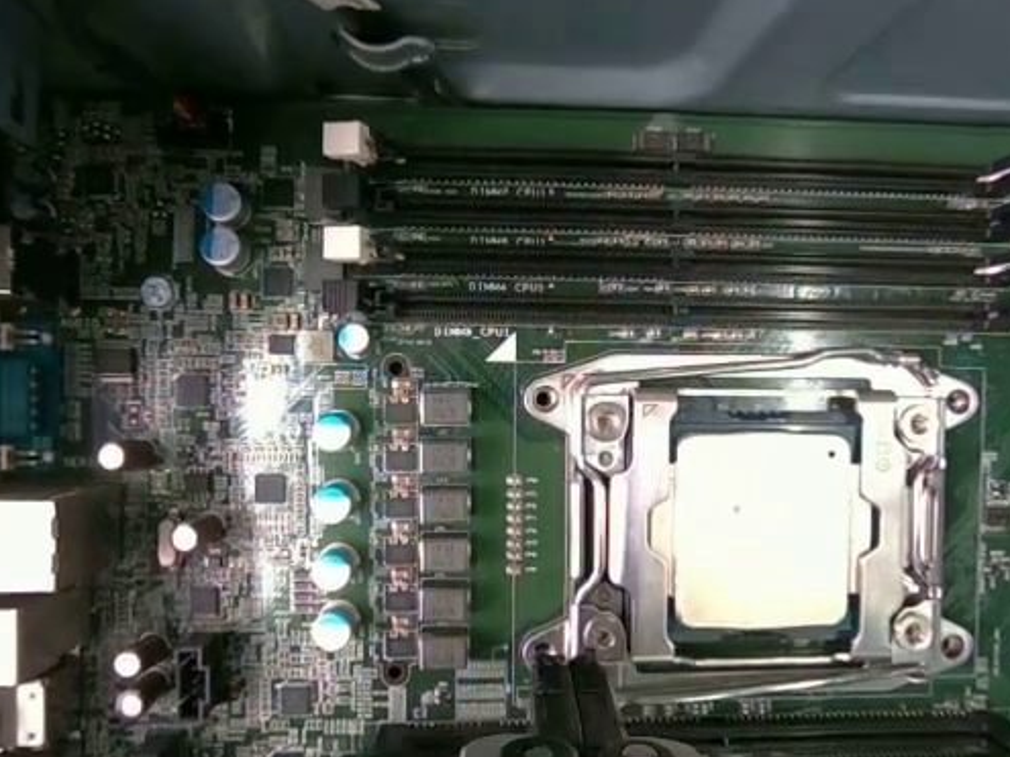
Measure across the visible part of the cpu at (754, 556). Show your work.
Actual size ~ 4.3 cm
Opposite edges: (754, 433), (754, 629)
Size in pixels = 629 - 433 = 196 px
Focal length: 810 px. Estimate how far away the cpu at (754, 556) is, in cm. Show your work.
Depth = focal length * actual size / size in pixels = 810 * 4.3 / 196 = 17.8 cm
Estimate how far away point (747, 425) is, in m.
0.18
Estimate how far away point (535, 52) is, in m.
0.16
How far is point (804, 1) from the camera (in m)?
0.13
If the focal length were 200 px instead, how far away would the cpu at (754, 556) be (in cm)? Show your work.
Depth = focal length * actual size / size in pixels = 200 * 4.3 / 196 = 4.4 cm
